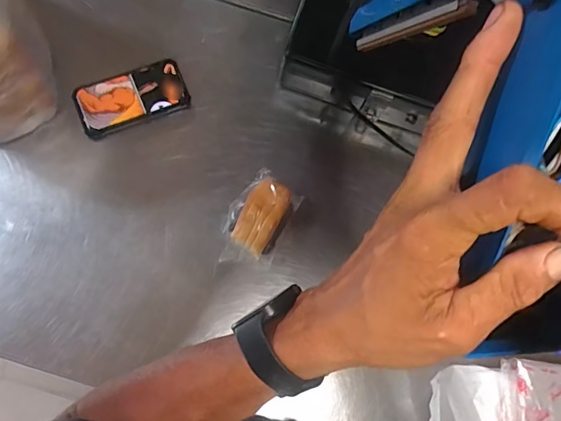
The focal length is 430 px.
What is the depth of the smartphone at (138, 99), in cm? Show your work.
Edge pixels: (78, 116), (183, 79)
Real span across the view ~ 16.4 cm
Apparent span = sqrt((183 - 78)**2 + (116 - 79)**2) = 111 px
Distance = focal length * real span / apparent span = 430 * 16.4 / 111 = 63.5 cm
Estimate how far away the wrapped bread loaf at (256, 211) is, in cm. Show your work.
Edge pixels: (268, 169), (220, 264)
Real span across the view ~ 15.0 cm
Apparent span = sqrt((268 - 220)**2 + (264 - 169)**2) = 106 px
Distance = focal length * real span / apparent span = 430 * 15.0 / 106 = 60.8 cm
